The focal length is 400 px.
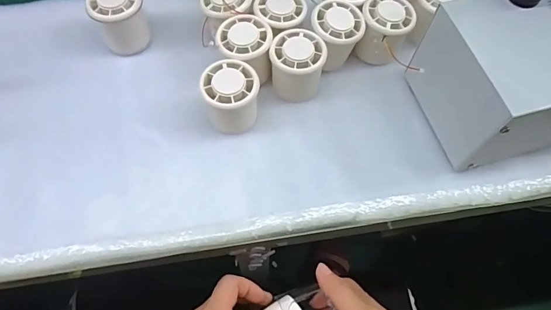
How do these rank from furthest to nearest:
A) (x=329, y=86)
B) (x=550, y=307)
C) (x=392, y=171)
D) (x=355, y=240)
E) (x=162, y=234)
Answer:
(x=550, y=307) > (x=355, y=240) > (x=329, y=86) > (x=392, y=171) > (x=162, y=234)

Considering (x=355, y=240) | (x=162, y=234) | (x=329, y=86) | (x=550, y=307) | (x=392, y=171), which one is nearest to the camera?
(x=162, y=234)

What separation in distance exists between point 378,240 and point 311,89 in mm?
810

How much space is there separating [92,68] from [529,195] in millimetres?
480

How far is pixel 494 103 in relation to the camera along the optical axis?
1.050 feet

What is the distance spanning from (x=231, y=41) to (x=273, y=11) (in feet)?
0.195

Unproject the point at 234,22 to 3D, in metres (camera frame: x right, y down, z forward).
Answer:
(-0.042, -0.135, 0.404)

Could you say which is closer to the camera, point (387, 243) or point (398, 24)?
point (398, 24)

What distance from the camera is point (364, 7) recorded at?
0.417 meters

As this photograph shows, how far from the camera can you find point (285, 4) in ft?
1.372

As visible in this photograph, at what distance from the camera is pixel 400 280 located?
3.912 ft

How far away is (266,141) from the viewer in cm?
41.1

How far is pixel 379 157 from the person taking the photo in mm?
408

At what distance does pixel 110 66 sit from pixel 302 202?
0.873 feet

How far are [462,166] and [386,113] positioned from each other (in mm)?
94

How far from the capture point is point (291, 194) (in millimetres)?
386

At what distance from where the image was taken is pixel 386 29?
1.341ft

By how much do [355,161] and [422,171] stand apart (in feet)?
0.216

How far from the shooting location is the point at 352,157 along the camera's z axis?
41.0 centimetres

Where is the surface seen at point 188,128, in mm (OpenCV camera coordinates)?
(-91, -27, 413)

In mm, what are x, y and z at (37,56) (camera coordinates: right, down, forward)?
(-266, -110, 442)

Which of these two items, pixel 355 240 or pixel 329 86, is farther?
pixel 355 240
